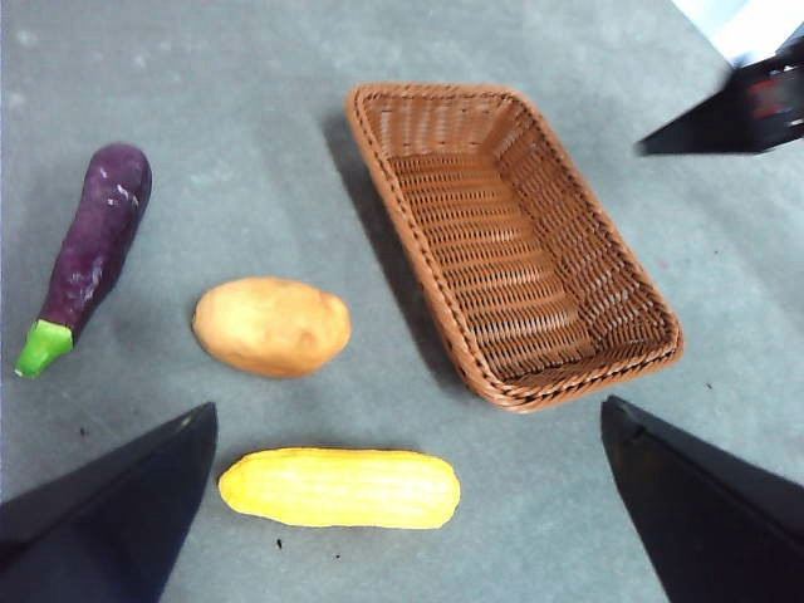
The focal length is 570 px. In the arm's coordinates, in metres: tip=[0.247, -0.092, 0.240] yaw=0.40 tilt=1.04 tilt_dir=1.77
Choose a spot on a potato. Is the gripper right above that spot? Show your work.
Potato: pixel (274, 327)
Going straight down, the gripper lands at: (277, 601)
Gap right in the picture ≈ -0.028 m
Gap up in the picture ≈ 0.130 m
Picture right, in the arm's axes = (cos(yaw), sin(yaw)) = (cos(0.40), sin(0.40)) = (0.921, 0.389)
Picture up, in the arm's axes = (-sin(yaw), cos(yaw)) = (-0.389, 0.921)
Move = gap right × picture right + gap up × picture up = -0.028 × (0.921, 0.389) + 0.130 × (-0.389, 0.921) = (-0.076, 0.109) m
Goal = tip + move = (0.247, -0.092) + (-0.076, 0.109) = (0.171, 0.017) m
Length of the move = √((-0.076)² + 0.109²) = 0.133 m
Lined up (within 0.02 m)? 0.133 ≥ 0.02, so no
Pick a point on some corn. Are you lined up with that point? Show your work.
Corn: pixel (297, 486)
Going straight down, the gripper lands at: (277, 601)
Gap right in the picture ≈ -0.001 m
Gap up in the picture ≈ 0.048 m
Picture right, in the arm's axes = (cos(yaw), sin(yaw)) = (cos(0.40), sin(0.40)) = (0.921, 0.389)
Picture up, in the arm's axes = (-sin(yaw), cos(yaw)) = (-0.389, 0.921)
Move = gap right × picture right + gap up × picture up = -0.001 × (0.921, 0.389) + 0.048 × (-0.389, 0.921) = (-0.020, 0.044) m
Goal = tip + move = (0.247, -0.092) + (-0.020, 0.044) = (0.227, -0.048) m
Length of the move = √((-0.020)² + 0.044²) = 0.048 m
Lined up (within 0.02 m)? 0.048 ≥ 0.02, so no
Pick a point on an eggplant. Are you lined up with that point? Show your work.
Eggplant: pixel (96, 244)
Going straight down, the gripper lands at: (277, 601)
Gap right in the picture ≈ -0.138 m
Gap up in the picture ≈ 0.178 m
Picture right, in the arm's axes = (cos(yaw), sin(yaw)) = (cos(0.40), sin(0.40)) = (0.921, 0.389)
Picture up, in the arm's axes = (-sin(yaw), cos(yaw)) = (-0.389, 0.921)
Move = gap right × picture right + gap up × picture up = -0.138 × (0.921, 0.389) + 0.178 × (-0.389, 0.921) = (-0.196, 0.110) m
Goal = tip + move = (0.247, -0.092) + (-0.196, 0.110) = (0.051, 0.018) m
Length of the move = √((-0.196)² + 0.110²) = 0.225 m
Lined up (within 0.02 m)? 0.225 ≥ 0.02, so no
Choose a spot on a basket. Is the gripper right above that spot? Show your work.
Basket: pixel (548, 313)
Going straight down, the gripper lands at: (277, 601)
Gap right in the picture ≈ 0.190 m
Gap up in the picture ≈ 0.221 m
Picture right, in the arm's axes = (cos(yaw), sin(yaw)) = (cos(0.40), sin(0.40)) = (0.921, 0.389)
Picture up, in the arm's axes = (-sin(yaw), cos(yaw)) = (-0.389, 0.921)
Move = gap right × picture right + gap up × picture up = 0.190 × (0.921, 0.389) + 0.221 × (-0.389, 0.921) = (0.089, 0.277) m
Goal = tip + move = (0.247, -0.092) + (0.089, 0.277) = (0.336, 0.185) m
Length of the move = √(0.089² + 0.277²) = 0.291 m
Lined up (within 0.02 m)? 0.291 ≥ 0.02, so no
